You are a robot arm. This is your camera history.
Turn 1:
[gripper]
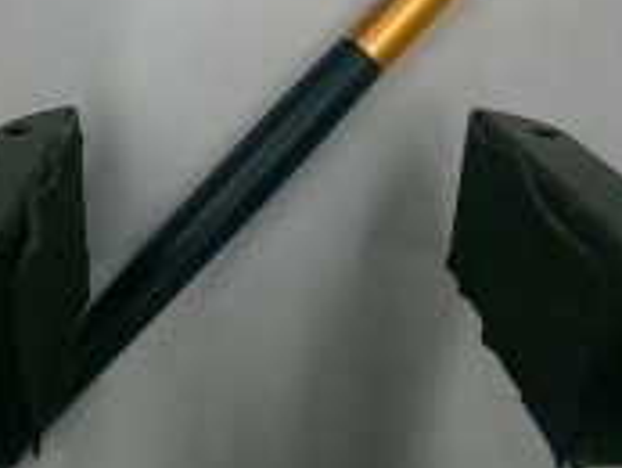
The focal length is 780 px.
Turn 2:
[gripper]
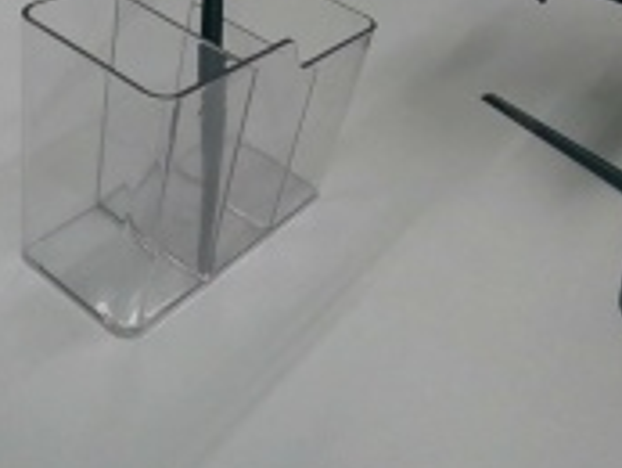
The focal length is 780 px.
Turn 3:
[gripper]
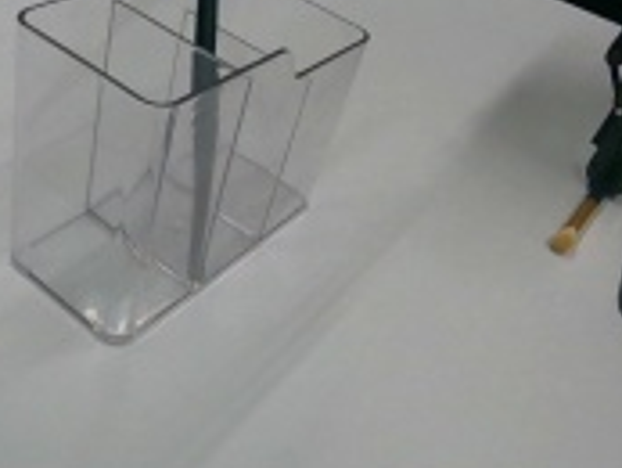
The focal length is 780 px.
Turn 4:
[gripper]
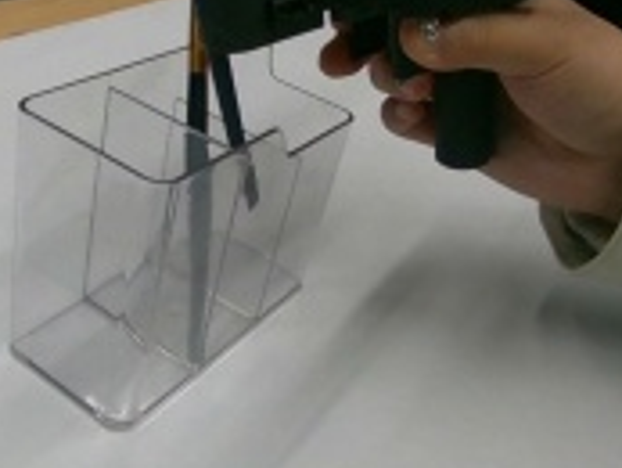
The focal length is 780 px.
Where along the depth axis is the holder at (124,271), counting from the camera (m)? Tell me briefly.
Roughly 0.234 m from the viewpoint.
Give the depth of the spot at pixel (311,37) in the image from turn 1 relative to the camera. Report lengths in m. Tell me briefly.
That's 0.109 m.
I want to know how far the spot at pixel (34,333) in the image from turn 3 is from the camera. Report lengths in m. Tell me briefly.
Estimated at 0.263 m.
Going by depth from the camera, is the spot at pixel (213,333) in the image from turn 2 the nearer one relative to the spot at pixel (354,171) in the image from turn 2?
Yes.
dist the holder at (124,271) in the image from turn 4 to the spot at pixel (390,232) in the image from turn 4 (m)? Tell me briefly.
Roughly 0.212 m in a straight line.
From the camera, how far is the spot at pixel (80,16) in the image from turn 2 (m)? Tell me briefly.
That's 0.245 m.
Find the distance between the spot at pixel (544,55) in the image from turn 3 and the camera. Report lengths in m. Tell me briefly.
The depth is 0.553 m.
